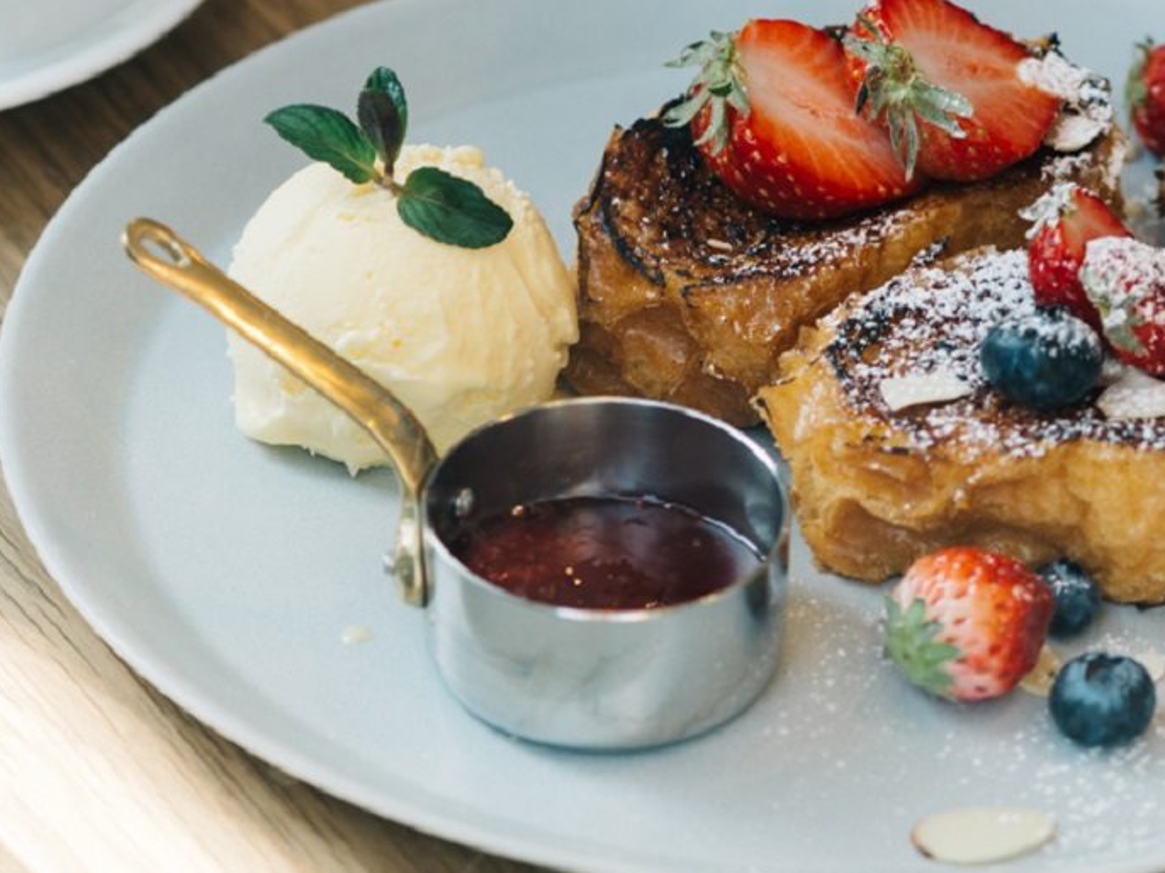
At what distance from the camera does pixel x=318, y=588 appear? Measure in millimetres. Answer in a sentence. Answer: From the viewpoint of this photo, pixel x=318, y=588 is 514 mm away.
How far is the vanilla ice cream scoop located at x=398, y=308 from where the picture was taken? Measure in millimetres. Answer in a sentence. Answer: In camera coordinates, the vanilla ice cream scoop located at x=398, y=308 has a depth of 536 mm.
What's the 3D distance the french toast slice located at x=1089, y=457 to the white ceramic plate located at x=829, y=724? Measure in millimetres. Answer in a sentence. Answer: The distance of the french toast slice located at x=1089, y=457 from the white ceramic plate located at x=829, y=724 is about 62 mm.
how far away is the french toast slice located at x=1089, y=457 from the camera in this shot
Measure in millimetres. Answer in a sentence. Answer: Seen from the camera, the french toast slice located at x=1089, y=457 lies at a depth of 523 mm.
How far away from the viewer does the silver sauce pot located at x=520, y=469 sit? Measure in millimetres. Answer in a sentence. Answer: The depth of the silver sauce pot located at x=520, y=469 is 510 mm.
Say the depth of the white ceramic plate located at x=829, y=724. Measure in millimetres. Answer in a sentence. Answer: Along the camera's viewing axis, the white ceramic plate located at x=829, y=724 is 498 mm out.
